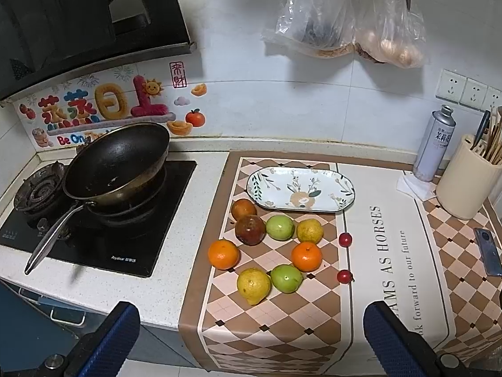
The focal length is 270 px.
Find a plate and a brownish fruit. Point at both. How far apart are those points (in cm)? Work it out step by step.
Plate: pixel (274, 187), depth ≈ 70.9 cm
Brownish fruit: pixel (250, 229), depth ≈ 57.4 cm
Difference across the image ≈ 12.5 cm
Depth difference = 70.9 − 57.4 = 13.5 cm
Total distance = √(difference across the image² + depth difference²) = √(12.5² + 13.5²) = 18.4 cm
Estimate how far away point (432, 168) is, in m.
0.676
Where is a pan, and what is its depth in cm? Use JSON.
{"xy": [124, 159], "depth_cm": 72.3}
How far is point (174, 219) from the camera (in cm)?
66.3
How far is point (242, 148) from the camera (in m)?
0.827
